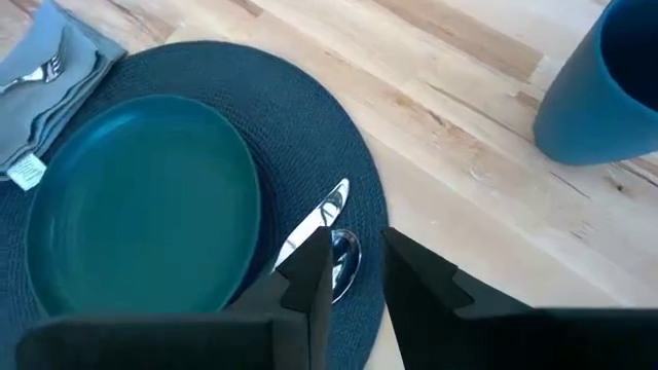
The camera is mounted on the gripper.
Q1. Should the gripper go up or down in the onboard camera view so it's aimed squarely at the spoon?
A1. down

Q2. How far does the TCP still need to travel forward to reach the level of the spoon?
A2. 9.9 centimetres

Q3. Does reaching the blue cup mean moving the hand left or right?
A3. right

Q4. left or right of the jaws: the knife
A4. left

